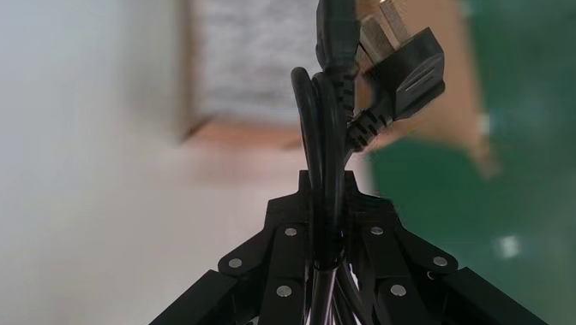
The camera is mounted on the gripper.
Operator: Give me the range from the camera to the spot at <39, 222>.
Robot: 235 millimetres or so.
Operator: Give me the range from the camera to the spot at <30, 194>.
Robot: 235 millimetres or so.
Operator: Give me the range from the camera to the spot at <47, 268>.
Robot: 232 millimetres or so.
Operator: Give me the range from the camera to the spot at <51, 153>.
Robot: 246 millimetres or so.
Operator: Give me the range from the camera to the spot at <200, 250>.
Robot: 286 millimetres or so.
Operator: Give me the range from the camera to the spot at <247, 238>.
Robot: 308 millimetres or so.
